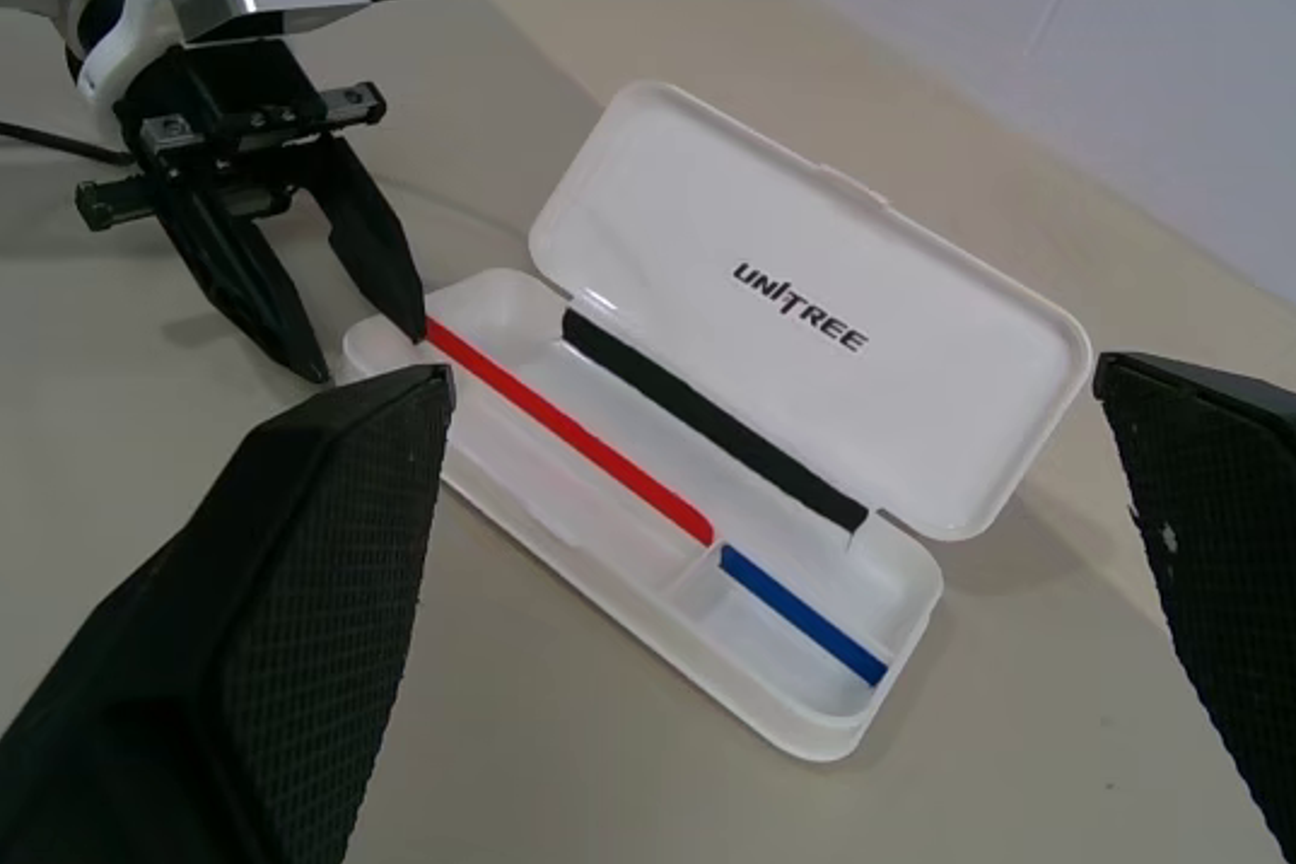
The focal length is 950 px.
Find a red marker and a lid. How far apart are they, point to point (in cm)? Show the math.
Red marker: pixel (438, 336), depth ≈ 33.6 cm
Lid: pixel (884, 355), depth ≈ 33.1 cm
Gap in the image plane ≈ 15.7 cm
Depth gap = 33.6 - 33.1 = 0.5 cm
Total distance = sqrt(gap in the image plane^2 + depth gap^2) = sqrt(15.7^2 + 0.5^2) = 15.7 cm
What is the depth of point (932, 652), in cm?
29.9
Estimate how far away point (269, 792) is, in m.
0.06
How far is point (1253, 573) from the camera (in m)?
0.07
